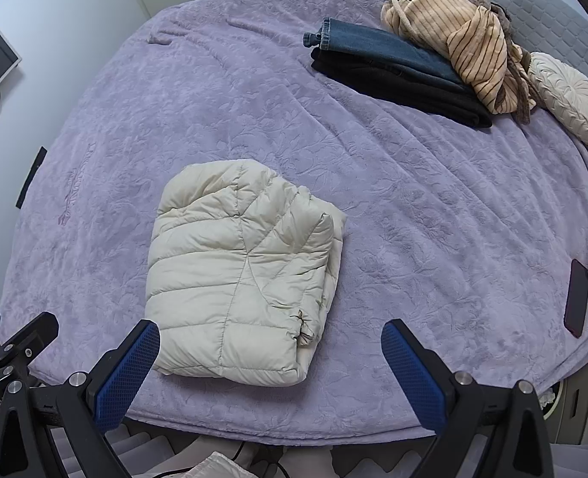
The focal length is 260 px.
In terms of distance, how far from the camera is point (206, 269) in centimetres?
28.2

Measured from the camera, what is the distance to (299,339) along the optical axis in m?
0.24

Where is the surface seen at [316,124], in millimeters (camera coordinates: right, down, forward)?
(47, -221, 477)

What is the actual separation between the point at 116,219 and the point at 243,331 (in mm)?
367

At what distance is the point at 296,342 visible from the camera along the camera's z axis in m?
0.23

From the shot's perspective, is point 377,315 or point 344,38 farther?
point 344,38

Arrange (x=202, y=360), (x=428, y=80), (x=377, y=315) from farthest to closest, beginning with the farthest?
(x=428, y=80)
(x=377, y=315)
(x=202, y=360)

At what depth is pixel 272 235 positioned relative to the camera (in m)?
0.30

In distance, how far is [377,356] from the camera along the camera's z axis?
30.6cm

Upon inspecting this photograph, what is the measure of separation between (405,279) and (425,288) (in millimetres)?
37

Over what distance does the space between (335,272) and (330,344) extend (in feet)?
0.31

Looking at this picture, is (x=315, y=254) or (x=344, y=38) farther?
(x=344, y=38)

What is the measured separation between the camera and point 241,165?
32.5 cm

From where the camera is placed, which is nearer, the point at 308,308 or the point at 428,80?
the point at 308,308

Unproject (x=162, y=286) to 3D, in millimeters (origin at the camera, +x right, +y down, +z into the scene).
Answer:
(-151, 55, 271)

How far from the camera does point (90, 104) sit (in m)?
0.62

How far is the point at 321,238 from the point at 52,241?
1.990 feet

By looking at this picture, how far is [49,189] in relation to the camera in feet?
1.57

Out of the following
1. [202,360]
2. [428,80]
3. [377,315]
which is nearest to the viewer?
[202,360]

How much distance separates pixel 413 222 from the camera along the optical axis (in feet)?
1.23

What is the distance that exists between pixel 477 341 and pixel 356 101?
1.651ft

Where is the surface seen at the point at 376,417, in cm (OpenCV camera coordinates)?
(11.1, 22.4, 26.6)

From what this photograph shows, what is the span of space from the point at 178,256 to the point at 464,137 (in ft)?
1.88
